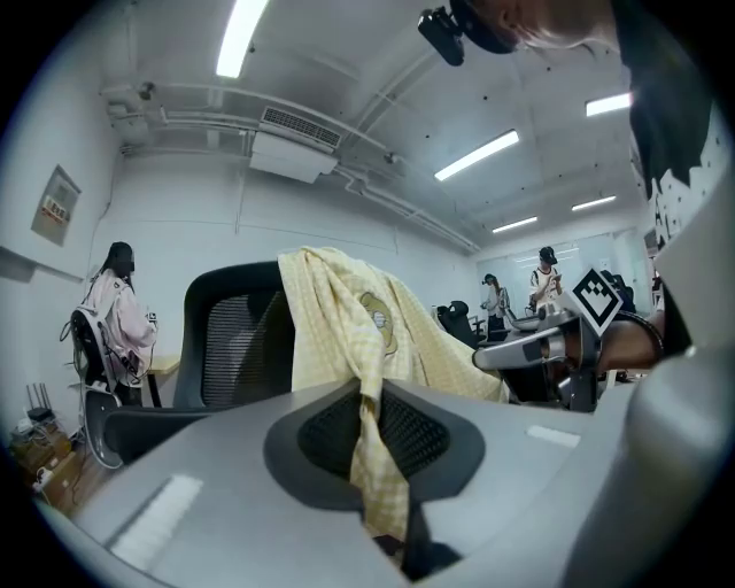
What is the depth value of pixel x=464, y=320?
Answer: about 174 centimeters
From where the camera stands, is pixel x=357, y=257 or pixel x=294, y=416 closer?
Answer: pixel x=294, y=416
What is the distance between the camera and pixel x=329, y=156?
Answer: about 173 centimeters
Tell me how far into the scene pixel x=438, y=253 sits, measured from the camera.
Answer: about 428 centimeters
